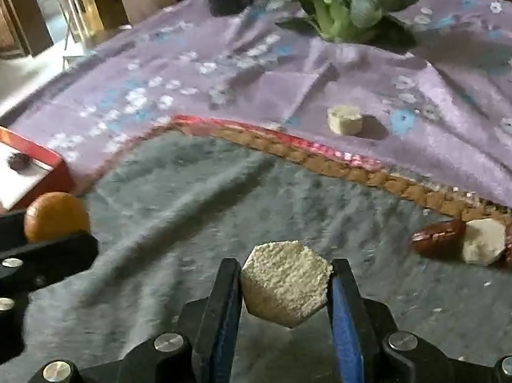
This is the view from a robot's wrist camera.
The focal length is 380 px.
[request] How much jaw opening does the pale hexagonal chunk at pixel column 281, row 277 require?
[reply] Roughly 0.026 m.
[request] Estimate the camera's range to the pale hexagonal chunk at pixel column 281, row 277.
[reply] Maybe 0.108 m.
